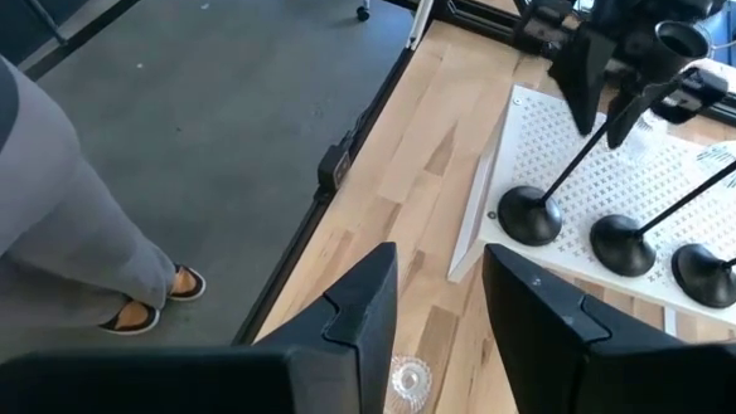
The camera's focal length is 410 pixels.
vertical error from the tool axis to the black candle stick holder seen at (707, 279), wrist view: down by 6.8 in
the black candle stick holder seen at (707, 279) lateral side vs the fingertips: right
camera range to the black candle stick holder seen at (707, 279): 16.0 in
